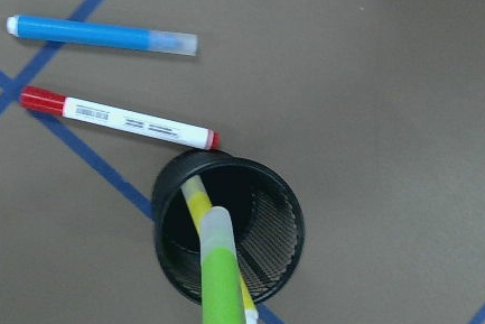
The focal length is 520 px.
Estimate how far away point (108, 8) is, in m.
0.378
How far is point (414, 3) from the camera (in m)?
0.406
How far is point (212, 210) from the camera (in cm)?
26.1
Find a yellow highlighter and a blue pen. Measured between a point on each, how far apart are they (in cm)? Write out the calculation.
Yellow highlighter: pixel (194, 191), depth ≈ 34.0 cm
Blue pen: pixel (27, 27), depth ≈ 35.9 cm
Offset across the image ≈ 16.1 cm
Depth offset = 35.9 − 34.0 = 1.9 cm
Total distance = √(offset across the image² + depth offset²) = √(16.1² + 1.9²) = 16.2 cm
